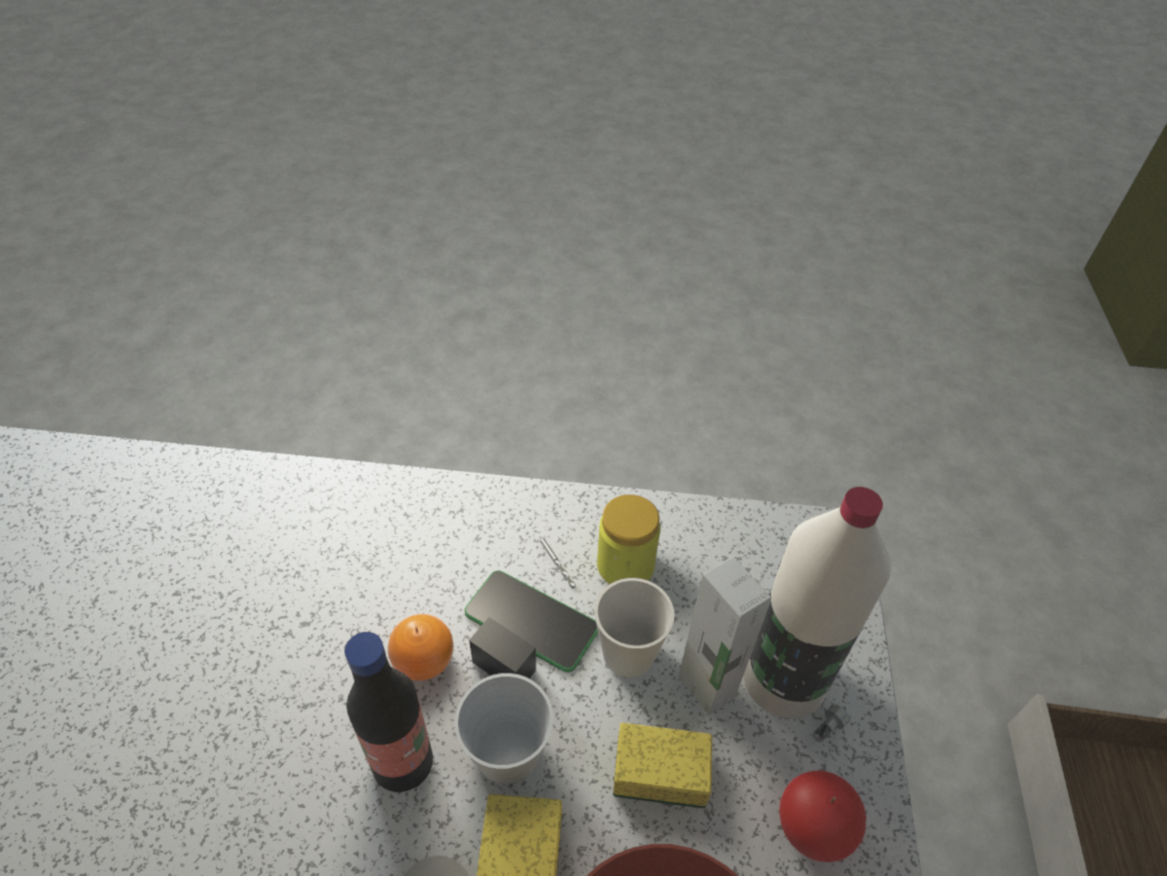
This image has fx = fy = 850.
checking depth order, the jar near (628, 538) or the spot at pixel (843, 838) nearer the camera?
A. the spot at pixel (843, 838) B. the jar near (628, 538)
A
Depth to the sponge near (663, 765), please.
A. 54 centimetres B. 179 centimetres C. 80 centimetres D. 120 centimetres
C
Which lies at a shorter distance from the camera: the cup near (504, 726) or the spot at pixel (587, 285)?
A. the spot at pixel (587, 285) B. the cup near (504, 726)
B
In terms of distance to the camera, which is greater: the spot at pixel (531, 687) or the spot at pixel (922, 794)?
A. the spot at pixel (922, 794) B. the spot at pixel (531, 687)
A
Find the difference in distance from the camera, the spot at pixel (1152, 551) versus the spot at pixel (847, 784).
A. 103 centimetres B. 51 centimetres C. 208 centimetres
A
For this image, determine the depth of the spot at pixel (724, 766).
A. 48 centimetres B. 28 centimetres C. 148 centimetres D. 85 centimetres
D
